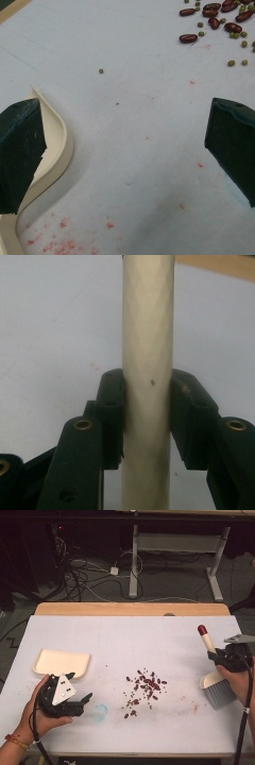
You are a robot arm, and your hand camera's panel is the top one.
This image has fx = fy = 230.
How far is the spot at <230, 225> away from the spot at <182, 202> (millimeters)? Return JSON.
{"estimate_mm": 28}
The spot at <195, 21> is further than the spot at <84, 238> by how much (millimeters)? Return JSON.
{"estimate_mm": 90}
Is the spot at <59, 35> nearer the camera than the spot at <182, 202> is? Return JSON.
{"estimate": false}
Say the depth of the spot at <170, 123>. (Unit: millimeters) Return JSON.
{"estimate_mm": 175}
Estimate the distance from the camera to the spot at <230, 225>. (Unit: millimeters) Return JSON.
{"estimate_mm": 130}
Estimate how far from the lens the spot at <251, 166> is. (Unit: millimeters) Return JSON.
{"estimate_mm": 86}
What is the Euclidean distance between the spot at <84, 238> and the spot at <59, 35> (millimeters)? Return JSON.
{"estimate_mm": 238}
